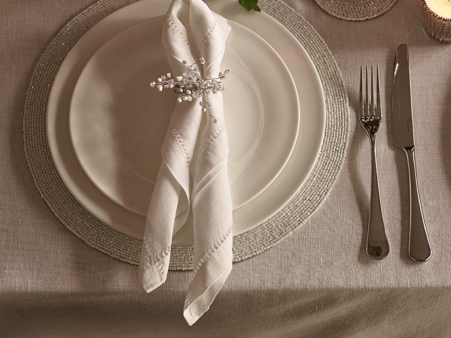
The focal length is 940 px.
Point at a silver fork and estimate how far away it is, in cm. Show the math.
Position in the image: (372, 128)
Edges: (367, 66), (377, 258)
Span in pixels = √((377 - 367)² + (258 - 66)²) = 192 px
Actual span ≈ 19.4 cm
Depth = focal length · actual span / span in pixels = 940 · 19.4 / 192 = 95.0 cm
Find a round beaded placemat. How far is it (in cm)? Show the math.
Position in the image: (182, 254)
Edges: (25, 133), (346, 130)
Span in pixels = √((346 - 25)² + (133 - 130)²) = 321 px
Actual span ≈ 31.8 cm
Depth = focal length · actual span / span in pixels = 940 · 31.8 / 321 = 93.1 cm
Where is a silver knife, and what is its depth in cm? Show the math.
Position in the image: (408, 145)
Edges: (398, 48), (421, 260)
Span in pixels = √((421 - 398)² + (260 - 48)²) = 213 px
Actual span ≈ 21.5 cm
Depth = focal length · actual span / span in pixels = 940 · 21.5 / 213 = 94.9 cm
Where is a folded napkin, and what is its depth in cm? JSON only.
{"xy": [193, 164], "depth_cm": 87.8}
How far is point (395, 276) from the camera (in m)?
0.894
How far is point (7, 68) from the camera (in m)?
0.958
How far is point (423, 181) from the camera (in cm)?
93.0
